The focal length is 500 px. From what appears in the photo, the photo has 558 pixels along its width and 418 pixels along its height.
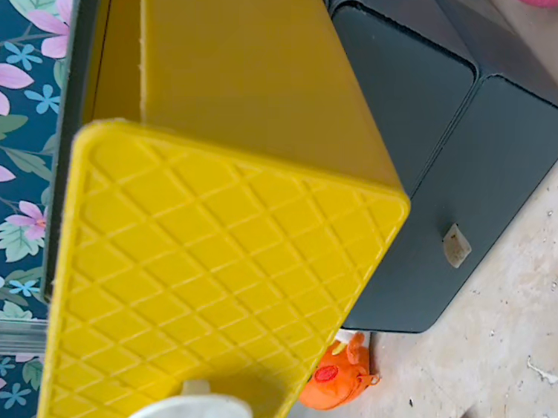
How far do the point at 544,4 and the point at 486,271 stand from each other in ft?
0.487

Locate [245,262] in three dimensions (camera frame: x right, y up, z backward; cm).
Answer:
(-0.6, -1.2, -13.0)

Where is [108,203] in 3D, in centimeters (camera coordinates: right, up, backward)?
(-3.0, 0.0, -11.6)

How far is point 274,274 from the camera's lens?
13.4 centimetres

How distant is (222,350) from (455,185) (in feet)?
0.515

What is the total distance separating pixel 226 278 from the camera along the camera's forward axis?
0.132 metres

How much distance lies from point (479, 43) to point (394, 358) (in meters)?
0.238

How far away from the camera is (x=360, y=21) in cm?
20.0

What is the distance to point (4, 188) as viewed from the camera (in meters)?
0.706

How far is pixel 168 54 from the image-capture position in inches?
5.10

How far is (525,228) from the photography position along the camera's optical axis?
270mm

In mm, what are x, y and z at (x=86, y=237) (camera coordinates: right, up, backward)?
(-36, -6, -120)

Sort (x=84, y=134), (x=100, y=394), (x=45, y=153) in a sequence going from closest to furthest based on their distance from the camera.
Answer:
(x=84, y=134)
(x=100, y=394)
(x=45, y=153)

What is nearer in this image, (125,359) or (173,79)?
(173,79)

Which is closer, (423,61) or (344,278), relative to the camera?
(344,278)

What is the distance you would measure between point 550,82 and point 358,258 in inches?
7.49

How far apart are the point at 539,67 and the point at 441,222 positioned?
10.2 centimetres

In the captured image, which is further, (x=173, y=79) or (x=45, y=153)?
(x=45, y=153)

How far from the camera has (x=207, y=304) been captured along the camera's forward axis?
0.450 feet

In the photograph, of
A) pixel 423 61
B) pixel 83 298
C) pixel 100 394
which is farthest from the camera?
pixel 423 61

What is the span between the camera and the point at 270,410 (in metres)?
0.175

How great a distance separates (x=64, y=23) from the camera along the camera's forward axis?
0.578m
